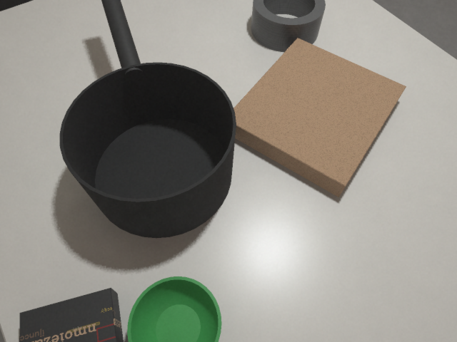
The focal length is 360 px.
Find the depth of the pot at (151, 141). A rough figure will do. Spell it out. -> four hundred fifty-two millimetres
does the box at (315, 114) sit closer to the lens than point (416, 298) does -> nope
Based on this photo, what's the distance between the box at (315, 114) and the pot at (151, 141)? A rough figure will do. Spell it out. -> two hundred eight millimetres
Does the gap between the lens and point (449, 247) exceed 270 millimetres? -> yep
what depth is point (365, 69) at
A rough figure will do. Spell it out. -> four hundred eighty-six millimetres
